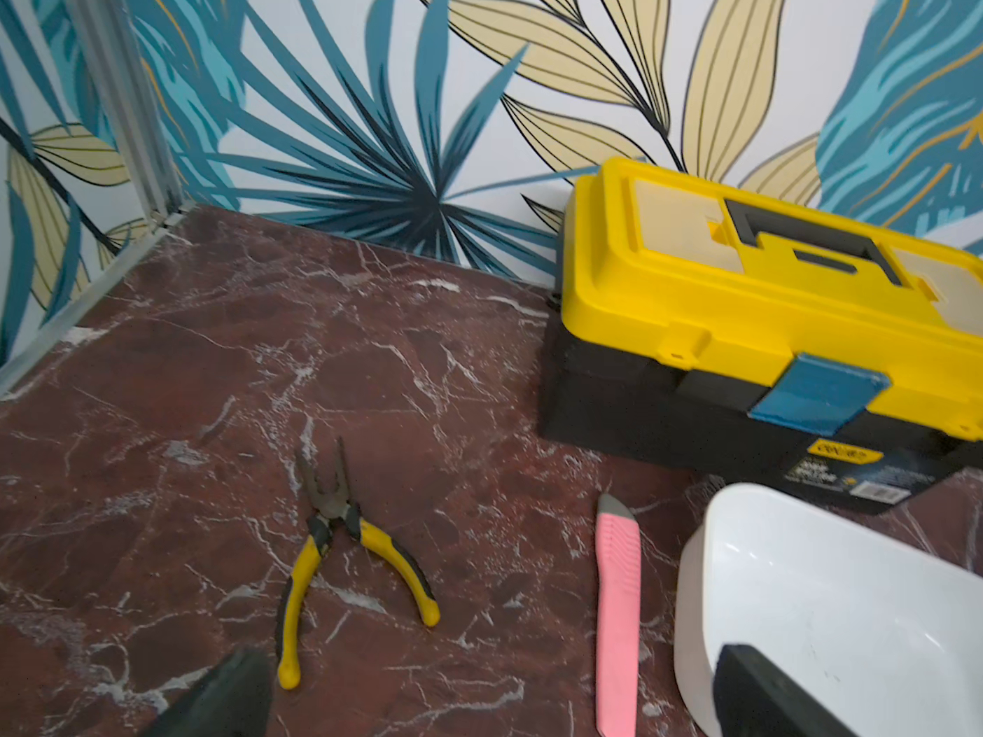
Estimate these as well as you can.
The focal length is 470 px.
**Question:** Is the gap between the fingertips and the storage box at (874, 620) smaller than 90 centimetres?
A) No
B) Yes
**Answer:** B

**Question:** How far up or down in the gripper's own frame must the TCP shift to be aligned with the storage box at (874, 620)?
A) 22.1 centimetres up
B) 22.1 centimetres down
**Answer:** B

